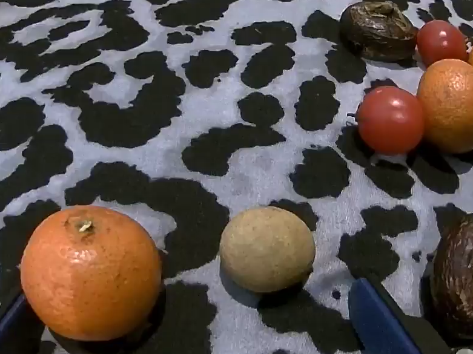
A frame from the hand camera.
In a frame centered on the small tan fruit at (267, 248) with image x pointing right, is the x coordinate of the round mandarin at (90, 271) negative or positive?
Negative
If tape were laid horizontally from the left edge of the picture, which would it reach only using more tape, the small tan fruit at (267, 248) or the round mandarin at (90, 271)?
The small tan fruit
